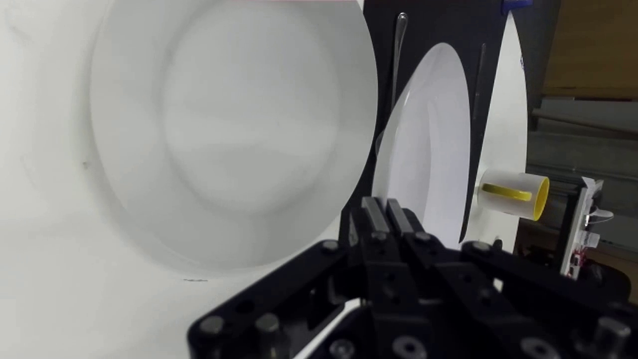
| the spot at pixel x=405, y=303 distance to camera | 85 mm |
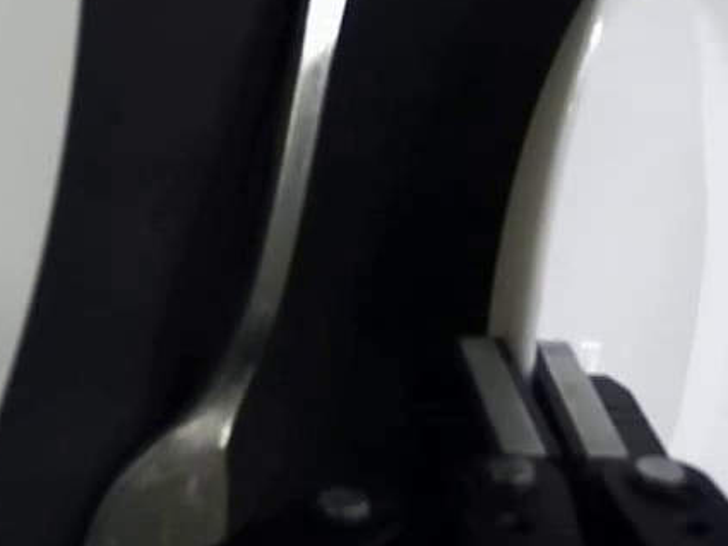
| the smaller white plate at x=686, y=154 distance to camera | 267 mm |
